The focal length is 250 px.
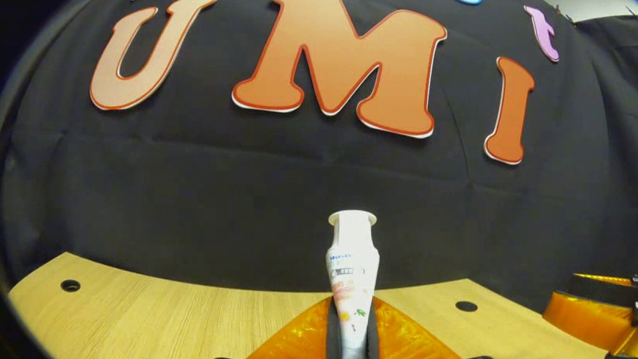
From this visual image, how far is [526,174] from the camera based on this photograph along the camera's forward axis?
0.531 meters

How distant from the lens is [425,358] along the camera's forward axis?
0.066 metres

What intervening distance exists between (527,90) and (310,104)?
0.618m

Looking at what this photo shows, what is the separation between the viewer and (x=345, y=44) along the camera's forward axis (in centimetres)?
40.4

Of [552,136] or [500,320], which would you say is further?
[552,136]

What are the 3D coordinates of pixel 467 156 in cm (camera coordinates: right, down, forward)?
(33.5, -6.4, 49.5)

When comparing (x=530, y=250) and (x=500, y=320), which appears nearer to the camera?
(x=500, y=320)

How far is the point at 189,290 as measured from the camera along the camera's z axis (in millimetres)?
440

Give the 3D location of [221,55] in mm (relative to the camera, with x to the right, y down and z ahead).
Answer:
(-187, -257, 381)

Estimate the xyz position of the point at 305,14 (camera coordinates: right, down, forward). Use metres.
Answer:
(-0.040, -0.362, 0.383)

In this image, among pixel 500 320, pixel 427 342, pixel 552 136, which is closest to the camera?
pixel 427 342

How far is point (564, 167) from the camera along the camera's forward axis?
20.94 inches

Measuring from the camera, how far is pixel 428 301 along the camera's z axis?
19.53 inches

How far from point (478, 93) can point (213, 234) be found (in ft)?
2.220

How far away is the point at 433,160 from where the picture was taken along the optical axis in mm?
483

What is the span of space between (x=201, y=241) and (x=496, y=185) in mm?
707

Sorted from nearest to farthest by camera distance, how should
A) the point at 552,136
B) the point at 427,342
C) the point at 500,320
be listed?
the point at 427,342, the point at 500,320, the point at 552,136

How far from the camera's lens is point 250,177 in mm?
434

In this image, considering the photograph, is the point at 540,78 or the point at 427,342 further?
the point at 540,78

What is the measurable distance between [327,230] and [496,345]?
18.04 inches

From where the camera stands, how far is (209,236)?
44.3 centimetres

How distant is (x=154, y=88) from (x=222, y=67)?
0.145 metres

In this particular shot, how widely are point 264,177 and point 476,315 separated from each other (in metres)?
0.594
